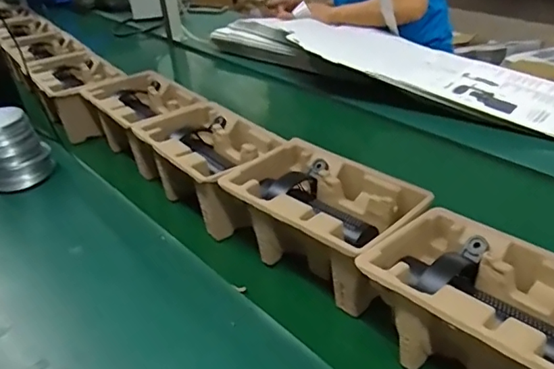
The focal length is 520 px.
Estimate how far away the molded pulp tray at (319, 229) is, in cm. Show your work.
Edges: (218, 181), (432, 199)
Actual span: about 27.3 cm
Span in pixels = sqrt((432 - 218)^2 + (199 - 181)^2) = 215 px
Distance from the camera = focal length * actual span / span in pixels = 520 * 27.3 / 215 = 66.0 cm
